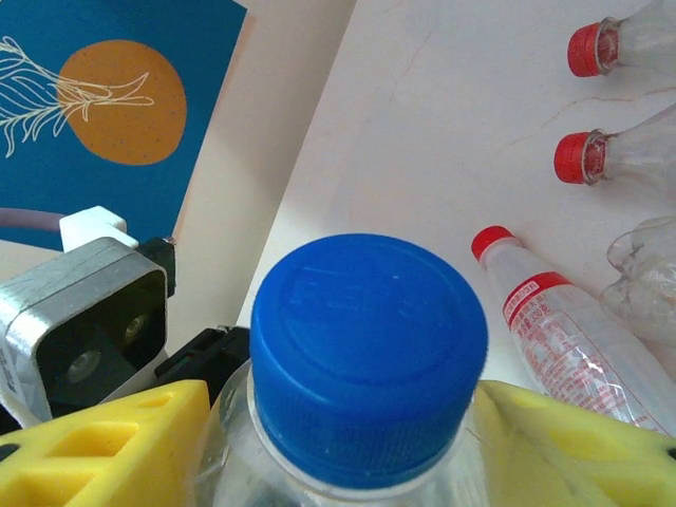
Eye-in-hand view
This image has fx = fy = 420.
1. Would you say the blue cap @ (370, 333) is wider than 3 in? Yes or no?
No.
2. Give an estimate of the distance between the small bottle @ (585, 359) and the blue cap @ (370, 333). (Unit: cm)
Around 18.0 cm.
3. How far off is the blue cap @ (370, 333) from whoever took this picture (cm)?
Around 6.5 cm.
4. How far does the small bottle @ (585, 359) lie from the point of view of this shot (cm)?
Around 19.8 cm.
